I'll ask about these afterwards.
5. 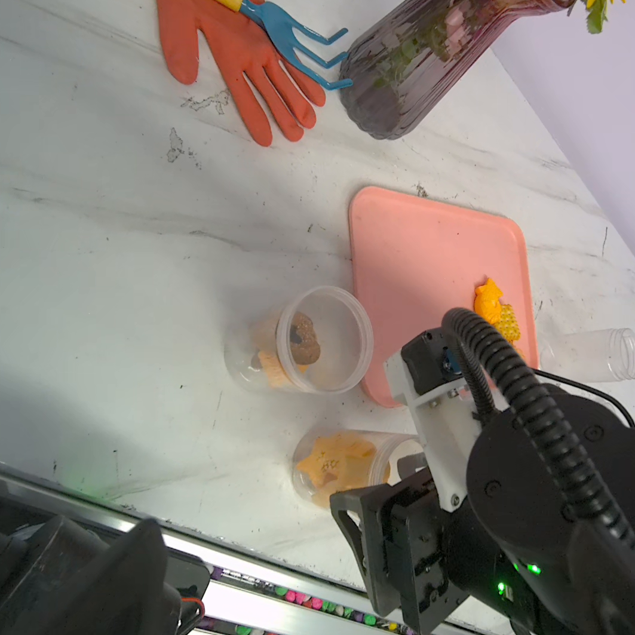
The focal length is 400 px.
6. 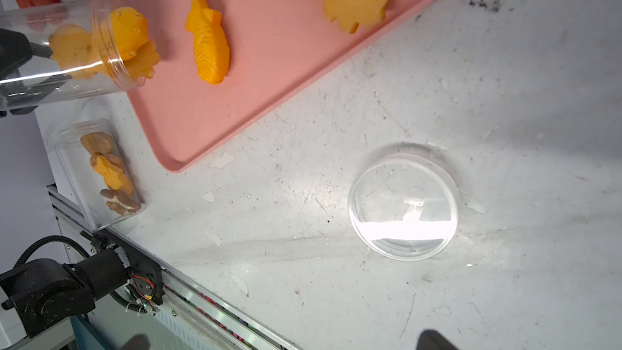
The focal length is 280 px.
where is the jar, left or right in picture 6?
Left.
